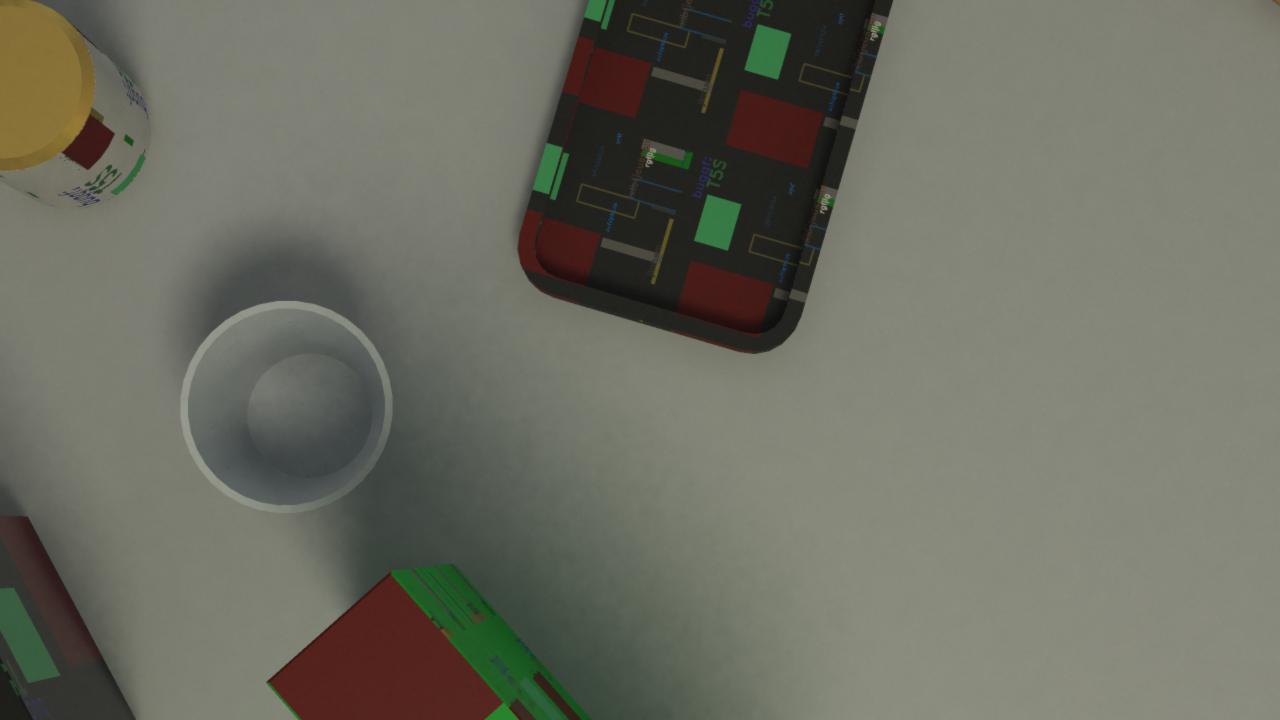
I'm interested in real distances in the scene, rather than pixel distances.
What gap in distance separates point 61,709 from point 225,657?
0.401 feet

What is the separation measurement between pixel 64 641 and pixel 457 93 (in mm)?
279

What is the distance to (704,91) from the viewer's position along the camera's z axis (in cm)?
110.2

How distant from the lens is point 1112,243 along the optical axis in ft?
3.609

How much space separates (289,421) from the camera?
42.95 inches

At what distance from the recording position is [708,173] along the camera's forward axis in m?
1.099

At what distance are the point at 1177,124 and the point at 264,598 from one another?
43.2 cm

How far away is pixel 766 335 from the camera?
108.1cm

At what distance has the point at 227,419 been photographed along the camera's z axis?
1066mm

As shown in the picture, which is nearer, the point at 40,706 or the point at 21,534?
the point at 40,706

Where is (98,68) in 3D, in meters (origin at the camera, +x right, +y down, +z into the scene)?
(-0.207, -0.111, 0.997)

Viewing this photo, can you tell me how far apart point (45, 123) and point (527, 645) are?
29.3 cm

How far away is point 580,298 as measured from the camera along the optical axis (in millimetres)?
1082

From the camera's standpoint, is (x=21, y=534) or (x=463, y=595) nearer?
(x=463, y=595)

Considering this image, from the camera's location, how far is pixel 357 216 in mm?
1101

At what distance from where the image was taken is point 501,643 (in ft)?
3.208

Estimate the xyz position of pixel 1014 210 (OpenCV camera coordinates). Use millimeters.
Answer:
(158, -63, 1101)

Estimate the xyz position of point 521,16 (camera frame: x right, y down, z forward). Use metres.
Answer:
(-0.050, -0.146, 1.107)

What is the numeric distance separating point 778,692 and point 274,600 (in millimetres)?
213

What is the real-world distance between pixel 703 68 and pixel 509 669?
1.001 feet

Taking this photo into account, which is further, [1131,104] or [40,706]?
[1131,104]
